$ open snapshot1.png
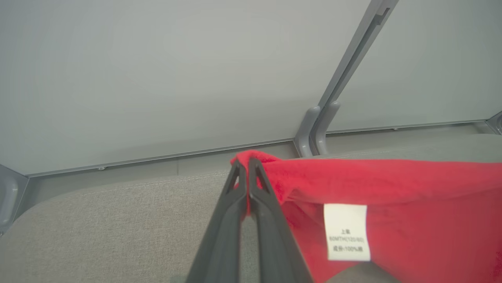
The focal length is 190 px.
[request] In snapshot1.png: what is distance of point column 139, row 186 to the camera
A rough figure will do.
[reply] roughly 11 inches
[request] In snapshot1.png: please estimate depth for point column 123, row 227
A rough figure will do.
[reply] roughly 10 inches
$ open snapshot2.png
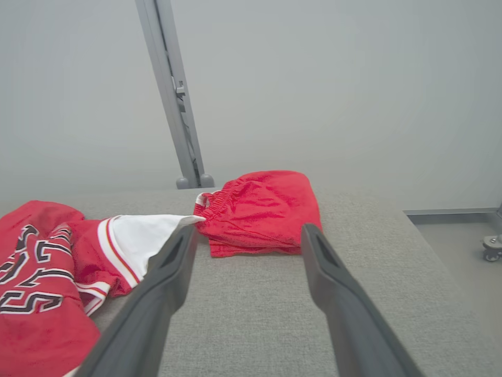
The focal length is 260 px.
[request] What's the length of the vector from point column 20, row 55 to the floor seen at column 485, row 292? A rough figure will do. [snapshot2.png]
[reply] roughly 52 inches
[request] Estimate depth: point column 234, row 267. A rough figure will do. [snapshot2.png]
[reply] roughly 12 inches
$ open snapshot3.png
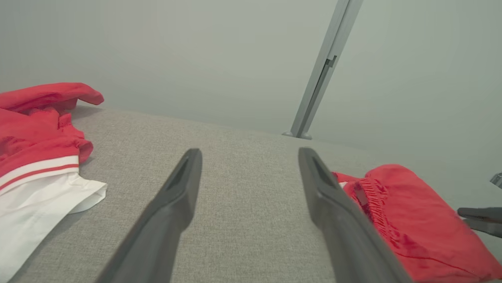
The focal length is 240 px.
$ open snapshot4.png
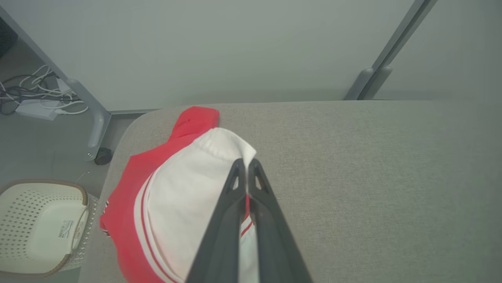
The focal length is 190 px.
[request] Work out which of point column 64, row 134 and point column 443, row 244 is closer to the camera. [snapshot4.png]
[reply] point column 443, row 244
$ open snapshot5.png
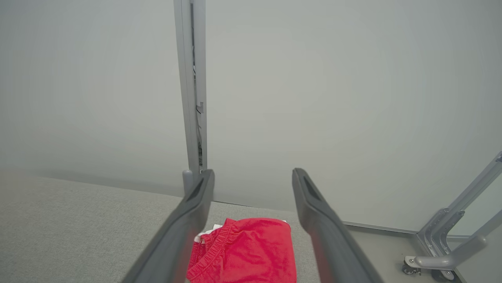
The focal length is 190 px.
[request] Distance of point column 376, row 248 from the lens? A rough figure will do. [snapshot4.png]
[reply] roughly 10 inches
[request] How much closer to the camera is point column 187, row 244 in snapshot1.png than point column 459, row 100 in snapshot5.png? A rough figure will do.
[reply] 9 inches
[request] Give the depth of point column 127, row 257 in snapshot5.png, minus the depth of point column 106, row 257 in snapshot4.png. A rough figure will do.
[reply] 2 inches
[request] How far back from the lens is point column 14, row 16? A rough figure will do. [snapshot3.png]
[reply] roughly 22 inches
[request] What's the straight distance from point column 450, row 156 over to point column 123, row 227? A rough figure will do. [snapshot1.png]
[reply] roughly 24 inches
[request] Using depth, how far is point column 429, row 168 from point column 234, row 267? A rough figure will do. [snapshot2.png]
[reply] roughly 29 inches
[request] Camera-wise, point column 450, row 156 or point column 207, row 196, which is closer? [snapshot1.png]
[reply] point column 207, row 196
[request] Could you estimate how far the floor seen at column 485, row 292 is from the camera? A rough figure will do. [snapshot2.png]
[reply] roughly 25 inches
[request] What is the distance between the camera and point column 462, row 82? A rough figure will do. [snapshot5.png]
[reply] roughly 18 inches
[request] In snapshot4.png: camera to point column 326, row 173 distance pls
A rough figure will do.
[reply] roughly 12 inches
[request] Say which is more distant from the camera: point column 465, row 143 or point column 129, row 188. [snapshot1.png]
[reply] point column 465, row 143
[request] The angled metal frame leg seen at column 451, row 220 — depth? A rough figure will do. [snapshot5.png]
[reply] roughly 26 inches
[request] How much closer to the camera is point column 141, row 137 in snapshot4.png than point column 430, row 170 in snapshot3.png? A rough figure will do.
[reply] 5 inches
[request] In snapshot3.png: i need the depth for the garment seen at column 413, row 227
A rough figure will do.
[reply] roughly 10 inches
